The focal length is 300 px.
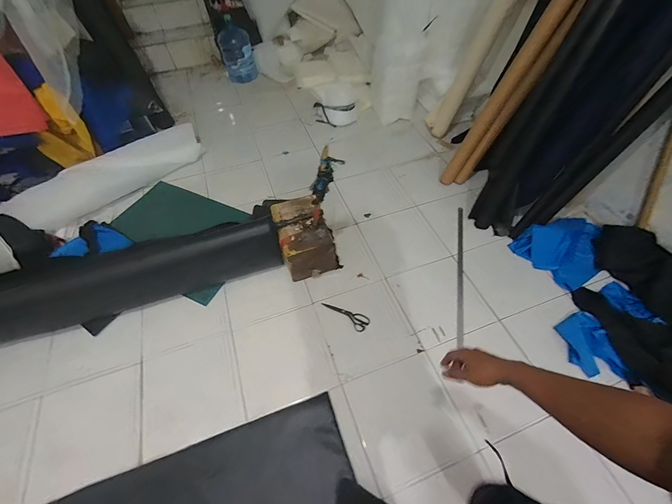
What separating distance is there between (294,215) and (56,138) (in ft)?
5.379

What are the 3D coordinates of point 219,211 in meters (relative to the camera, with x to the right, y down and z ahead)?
(-0.719, -0.250, 1.835)

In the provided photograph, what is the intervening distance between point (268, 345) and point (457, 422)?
832 millimetres

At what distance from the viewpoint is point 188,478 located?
1129 millimetres

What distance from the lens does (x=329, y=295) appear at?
150.6 centimetres

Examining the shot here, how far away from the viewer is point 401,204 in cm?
188.6

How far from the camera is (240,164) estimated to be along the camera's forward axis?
2028 millimetres

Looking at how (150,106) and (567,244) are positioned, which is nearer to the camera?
(567,244)

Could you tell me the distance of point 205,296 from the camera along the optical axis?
1.505 metres

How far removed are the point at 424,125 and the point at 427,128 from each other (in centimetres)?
3.9

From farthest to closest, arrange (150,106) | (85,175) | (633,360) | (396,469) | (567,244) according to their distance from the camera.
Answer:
(150,106)
(85,175)
(567,244)
(633,360)
(396,469)

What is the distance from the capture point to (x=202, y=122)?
91.50 inches

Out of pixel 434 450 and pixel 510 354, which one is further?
pixel 510 354

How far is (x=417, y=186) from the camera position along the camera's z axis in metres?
1.959

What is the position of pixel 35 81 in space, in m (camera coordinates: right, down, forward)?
(-1.691, -0.958, 1.678)

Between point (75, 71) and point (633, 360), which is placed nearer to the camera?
point (633, 360)

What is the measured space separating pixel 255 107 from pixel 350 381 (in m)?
2.274

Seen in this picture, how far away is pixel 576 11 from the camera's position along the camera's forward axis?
1.135m

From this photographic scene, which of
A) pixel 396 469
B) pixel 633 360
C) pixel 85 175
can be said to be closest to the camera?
pixel 396 469

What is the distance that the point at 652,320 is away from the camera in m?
1.337

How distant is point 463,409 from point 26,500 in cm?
164.8

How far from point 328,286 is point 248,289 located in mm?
411

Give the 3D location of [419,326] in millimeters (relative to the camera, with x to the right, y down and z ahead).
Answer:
(401, 356, 1429)
